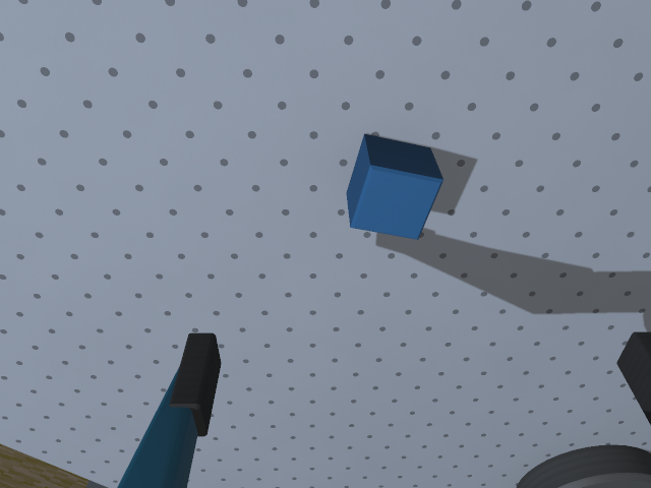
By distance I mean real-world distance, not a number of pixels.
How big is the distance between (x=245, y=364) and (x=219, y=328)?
27 mm

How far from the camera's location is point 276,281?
0.222 m

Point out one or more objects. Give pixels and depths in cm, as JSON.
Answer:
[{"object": "cube", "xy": [393, 187], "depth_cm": 16.8}]

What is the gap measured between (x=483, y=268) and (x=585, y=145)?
0.063 m

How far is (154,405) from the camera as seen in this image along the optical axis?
0.889 feet

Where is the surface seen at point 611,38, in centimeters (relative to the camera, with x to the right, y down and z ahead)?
(9.1, -6.5, 16.5)

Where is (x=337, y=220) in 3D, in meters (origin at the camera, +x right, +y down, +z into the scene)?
(0.005, -0.009, 0.204)

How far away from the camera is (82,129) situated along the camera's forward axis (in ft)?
0.588

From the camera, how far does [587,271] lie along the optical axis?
22.4 cm

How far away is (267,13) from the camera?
0.158m

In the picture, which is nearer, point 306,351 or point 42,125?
point 42,125

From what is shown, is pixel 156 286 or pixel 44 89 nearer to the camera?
pixel 44 89

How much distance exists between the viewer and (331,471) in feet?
1.029

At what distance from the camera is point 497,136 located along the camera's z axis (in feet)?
0.606

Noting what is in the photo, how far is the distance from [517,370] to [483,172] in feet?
0.391

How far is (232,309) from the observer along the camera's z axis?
0.760ft

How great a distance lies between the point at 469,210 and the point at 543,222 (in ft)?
0.102

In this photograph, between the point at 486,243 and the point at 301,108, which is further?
the point at 486,243
